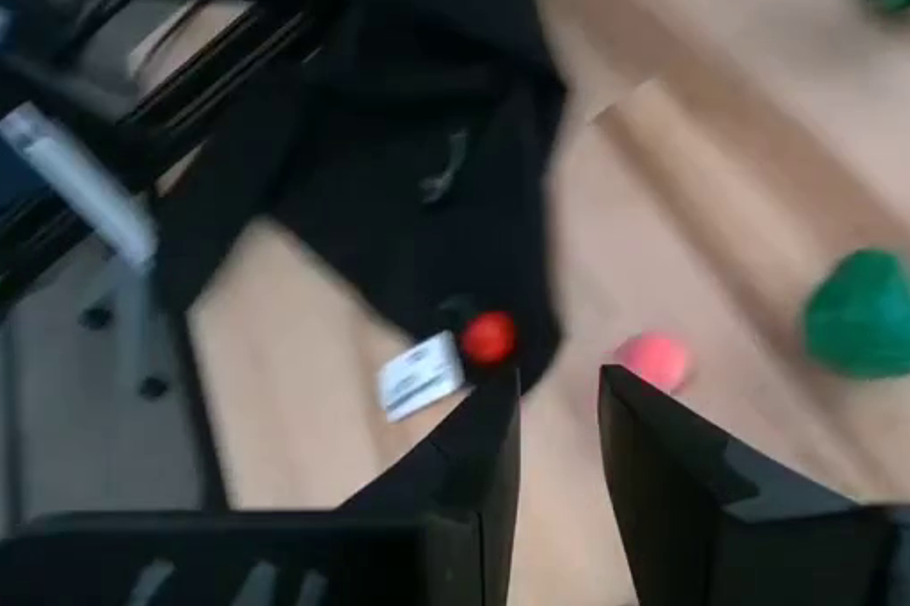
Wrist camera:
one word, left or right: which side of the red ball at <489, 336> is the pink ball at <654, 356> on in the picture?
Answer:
right
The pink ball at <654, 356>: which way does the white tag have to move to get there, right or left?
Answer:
right
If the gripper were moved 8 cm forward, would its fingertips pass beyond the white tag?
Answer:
No.
